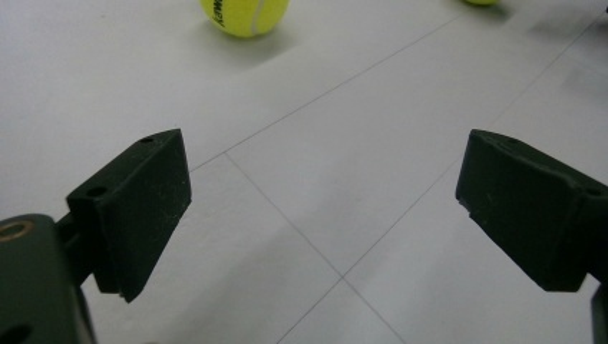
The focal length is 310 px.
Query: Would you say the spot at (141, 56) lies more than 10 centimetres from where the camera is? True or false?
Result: True
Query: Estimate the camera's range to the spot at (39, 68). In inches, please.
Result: Maybe 8 inches.
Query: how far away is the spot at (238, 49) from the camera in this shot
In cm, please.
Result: It's about 23 centimetres away.
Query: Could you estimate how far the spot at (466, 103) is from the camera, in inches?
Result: Around 9 inches.
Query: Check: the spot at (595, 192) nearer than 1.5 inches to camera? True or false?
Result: False
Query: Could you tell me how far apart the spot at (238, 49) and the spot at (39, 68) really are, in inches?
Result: It's about 5 inches.
